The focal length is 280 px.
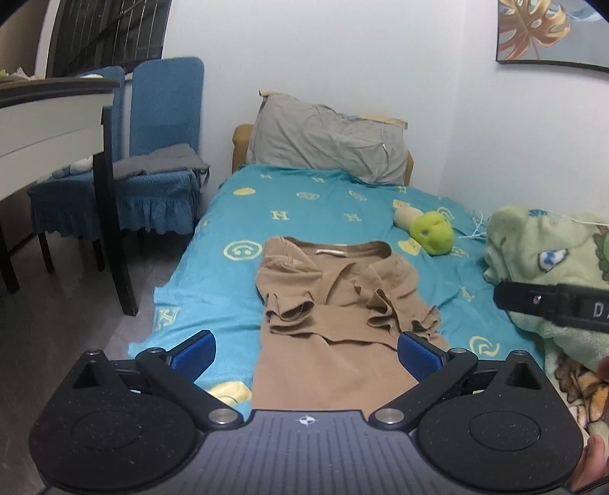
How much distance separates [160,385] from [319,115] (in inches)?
47.04

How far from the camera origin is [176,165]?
3.149 ft

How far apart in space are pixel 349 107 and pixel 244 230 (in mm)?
956

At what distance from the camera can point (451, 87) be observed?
115.0 cm

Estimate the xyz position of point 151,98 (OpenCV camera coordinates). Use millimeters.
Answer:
(-728, -782, 1012)

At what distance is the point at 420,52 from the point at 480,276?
47.38 inches

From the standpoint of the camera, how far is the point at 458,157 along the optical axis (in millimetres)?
1258

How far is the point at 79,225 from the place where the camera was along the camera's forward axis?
2.881ft

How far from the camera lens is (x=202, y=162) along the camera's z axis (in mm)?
1066

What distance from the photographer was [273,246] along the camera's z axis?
45.7 cm

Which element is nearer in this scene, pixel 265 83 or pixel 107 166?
pixel 107 166

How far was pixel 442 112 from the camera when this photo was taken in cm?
122.6

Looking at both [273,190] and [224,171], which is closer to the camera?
[273,190]

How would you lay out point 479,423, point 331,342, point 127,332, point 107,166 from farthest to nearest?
point 127,332, point 107,166, point 331,342, point 479,423

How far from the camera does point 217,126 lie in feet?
3.884

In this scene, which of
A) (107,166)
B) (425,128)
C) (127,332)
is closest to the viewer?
(107,166)

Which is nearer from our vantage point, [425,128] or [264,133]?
[264,133]

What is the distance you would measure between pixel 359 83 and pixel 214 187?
34.40 inches

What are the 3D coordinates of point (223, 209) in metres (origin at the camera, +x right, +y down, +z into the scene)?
(-0.220, -0.146, 0.714)

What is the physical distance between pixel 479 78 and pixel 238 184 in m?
1.270

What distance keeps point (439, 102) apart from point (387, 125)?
39.5 cm

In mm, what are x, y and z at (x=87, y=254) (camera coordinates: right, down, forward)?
(-1095, -54, 1106)

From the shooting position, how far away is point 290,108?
103.3cm
